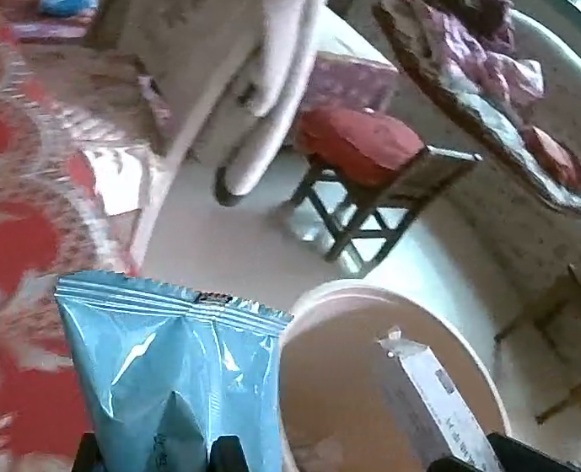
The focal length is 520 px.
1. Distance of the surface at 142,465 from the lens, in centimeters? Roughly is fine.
10 cm or so.
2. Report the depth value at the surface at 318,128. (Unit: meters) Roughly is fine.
1.48 m.
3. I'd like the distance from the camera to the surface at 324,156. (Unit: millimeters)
Roughly 1472 mm from the viewpoint.
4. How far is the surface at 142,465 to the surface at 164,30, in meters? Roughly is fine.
Close to 0.90 m.
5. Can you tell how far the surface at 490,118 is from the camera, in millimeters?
It's 2220 mm away.
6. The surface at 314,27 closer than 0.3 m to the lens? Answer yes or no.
No
